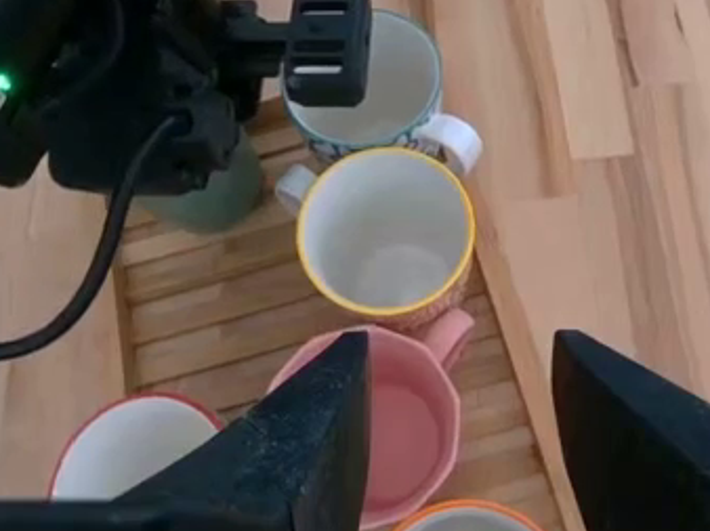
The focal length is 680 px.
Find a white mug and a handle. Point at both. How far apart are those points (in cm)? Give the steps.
White mug: pixel (398, 118), depth ≈ 35.4 cm
Handle: pixel (448, 131), depth ≈ 35.2 cm
Offset across the image ≈ 2.7 cm
Depth offset = 35.4 - 35.2 = 0.2 cm
Straight-line distance = √(offset across the image² + depth offset²) = √(2.7² + 0.2²) = 2.7 cm
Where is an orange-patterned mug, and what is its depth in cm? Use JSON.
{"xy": [383, 210], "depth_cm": 38.0}
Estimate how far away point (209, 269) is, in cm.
44.3
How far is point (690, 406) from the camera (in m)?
0.08
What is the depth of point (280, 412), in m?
0.08
